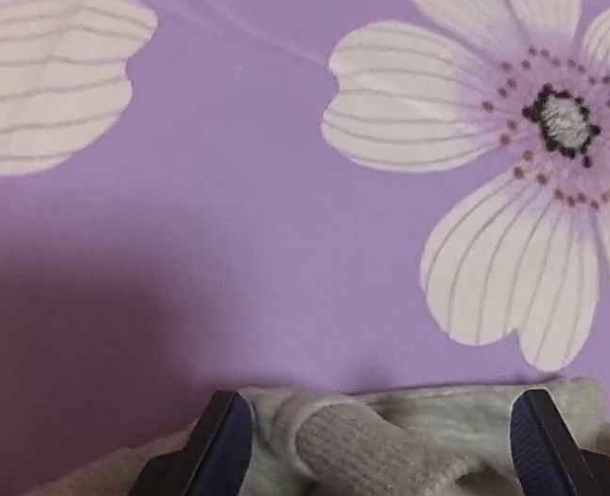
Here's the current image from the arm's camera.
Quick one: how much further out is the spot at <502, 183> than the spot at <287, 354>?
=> 0.06 m
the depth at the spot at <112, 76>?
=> 0.18 m
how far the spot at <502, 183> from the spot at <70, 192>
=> 0.17 m
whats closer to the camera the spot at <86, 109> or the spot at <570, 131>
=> the spot at <86, 109>
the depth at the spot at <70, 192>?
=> 0.16 m
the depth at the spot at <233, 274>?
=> 0.17 m
